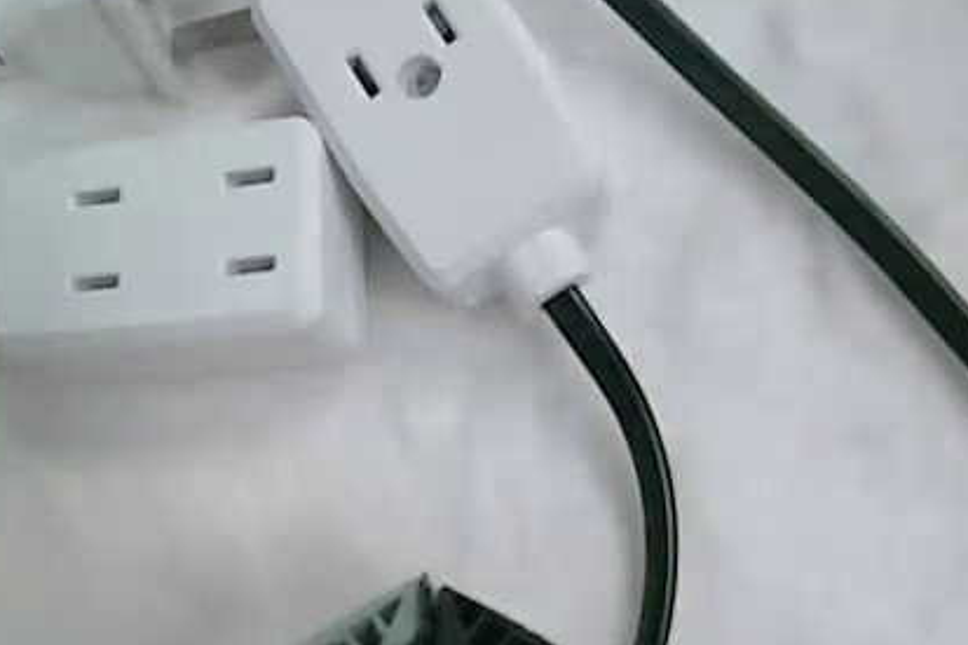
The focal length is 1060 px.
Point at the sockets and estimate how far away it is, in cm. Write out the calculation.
Pixel: (181, 240)
Endpoints: (169, 138), (175, 349)
Apparent size = sqrt((175 - 169)^2 + (349 - 138)^2) = 211 px
Physical size: about 2.8 cm
Distance = focal length * physical size / apparent size = 1060 * 2.8 / 211 = 14.1 cm
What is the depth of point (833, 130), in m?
0.15
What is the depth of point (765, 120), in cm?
14.6
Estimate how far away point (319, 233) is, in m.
0.14
